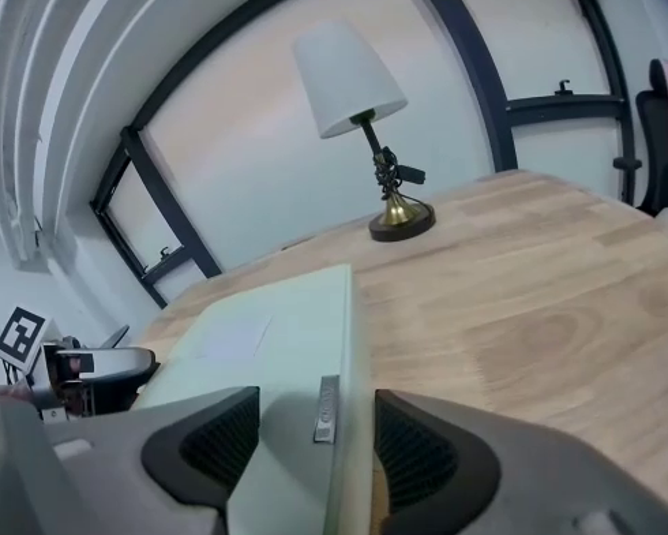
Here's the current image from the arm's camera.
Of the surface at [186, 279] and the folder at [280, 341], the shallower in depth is the folder at [280, 341].
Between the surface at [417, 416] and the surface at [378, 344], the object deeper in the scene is the surface at [378, 344].
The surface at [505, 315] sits 5.8 inches from the camera.
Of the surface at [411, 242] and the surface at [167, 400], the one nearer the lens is the surface at [167, 400].
